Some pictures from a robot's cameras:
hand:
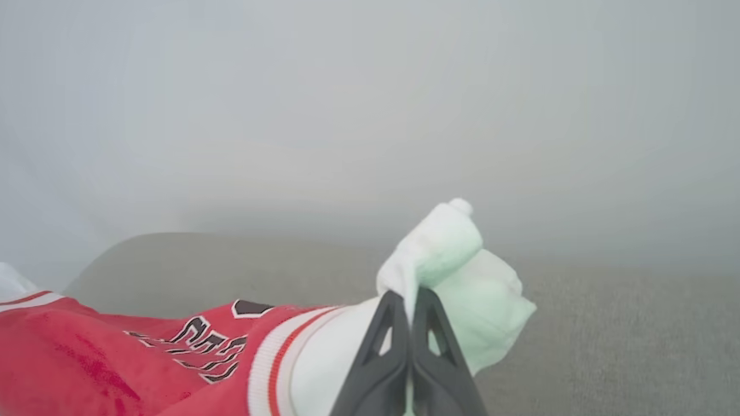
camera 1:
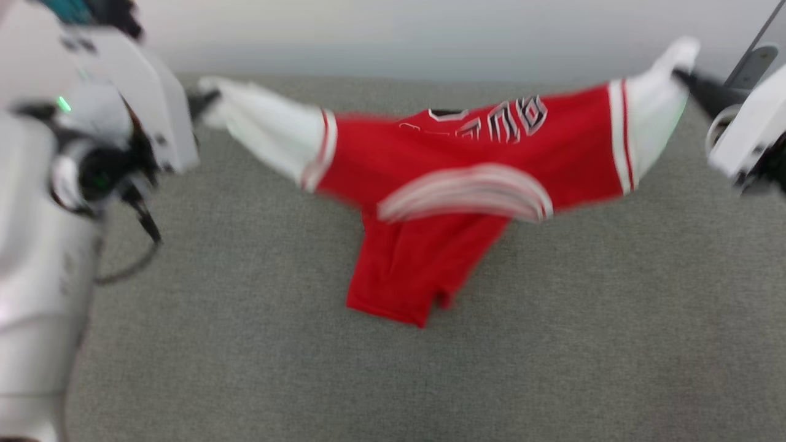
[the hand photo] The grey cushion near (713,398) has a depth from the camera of 25 centimetres.
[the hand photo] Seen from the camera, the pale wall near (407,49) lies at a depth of 40 centimetres.
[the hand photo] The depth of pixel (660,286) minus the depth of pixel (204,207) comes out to -41 centimetres.
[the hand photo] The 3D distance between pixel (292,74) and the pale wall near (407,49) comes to 13 centimetres.
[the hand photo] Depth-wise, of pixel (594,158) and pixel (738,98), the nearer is pixel (738,98).
